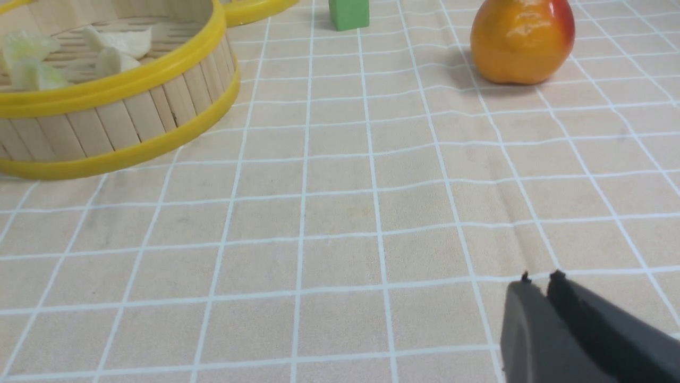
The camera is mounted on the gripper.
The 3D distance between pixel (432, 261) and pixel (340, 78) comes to 0.225 meters.
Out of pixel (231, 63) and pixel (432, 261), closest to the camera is pixel (432, 261).
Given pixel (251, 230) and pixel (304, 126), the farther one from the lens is pixel (304, 126).
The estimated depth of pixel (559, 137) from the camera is 0.354 meters.
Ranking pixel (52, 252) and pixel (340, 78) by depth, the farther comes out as pixel (340, 78).
